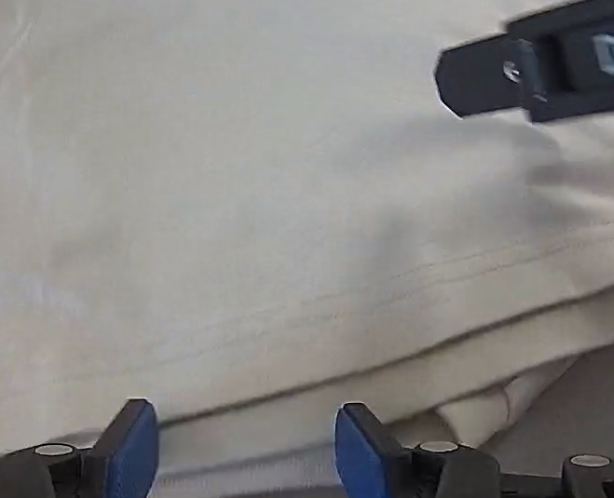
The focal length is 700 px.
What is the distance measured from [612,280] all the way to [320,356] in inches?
3.79

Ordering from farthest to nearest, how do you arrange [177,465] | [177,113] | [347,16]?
1. [347,16]
2. [177,113]
3. [177,465]

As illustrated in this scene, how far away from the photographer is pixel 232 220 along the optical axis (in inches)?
7.88

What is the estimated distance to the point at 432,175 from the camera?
214 mm

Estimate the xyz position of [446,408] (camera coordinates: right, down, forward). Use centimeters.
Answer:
(3.8, 4.2, 17.9)

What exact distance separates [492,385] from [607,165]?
95 millimetres

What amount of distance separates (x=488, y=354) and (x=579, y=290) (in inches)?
1.52

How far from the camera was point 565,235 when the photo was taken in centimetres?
20.9

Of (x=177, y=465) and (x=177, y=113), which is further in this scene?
(x=177, y=113)

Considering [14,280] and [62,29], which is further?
[62,29]

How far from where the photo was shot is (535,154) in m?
0.22

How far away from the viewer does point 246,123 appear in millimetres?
220

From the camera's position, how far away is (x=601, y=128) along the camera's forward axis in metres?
0.23

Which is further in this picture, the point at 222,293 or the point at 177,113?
the point at 177,113

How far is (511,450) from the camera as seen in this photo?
0.638 feet

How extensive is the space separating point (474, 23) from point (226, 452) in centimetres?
18.0

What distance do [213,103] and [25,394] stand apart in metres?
0.11

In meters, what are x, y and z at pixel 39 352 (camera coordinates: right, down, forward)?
(-0.072, 0.028, 0.176)

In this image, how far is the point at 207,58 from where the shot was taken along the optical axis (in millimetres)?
236

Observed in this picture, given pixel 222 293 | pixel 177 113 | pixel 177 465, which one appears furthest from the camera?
pixel 177 113

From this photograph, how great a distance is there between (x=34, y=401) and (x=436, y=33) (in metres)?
0.19

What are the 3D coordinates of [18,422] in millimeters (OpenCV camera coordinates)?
(-75, 45, 166)

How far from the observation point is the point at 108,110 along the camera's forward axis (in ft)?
0.72
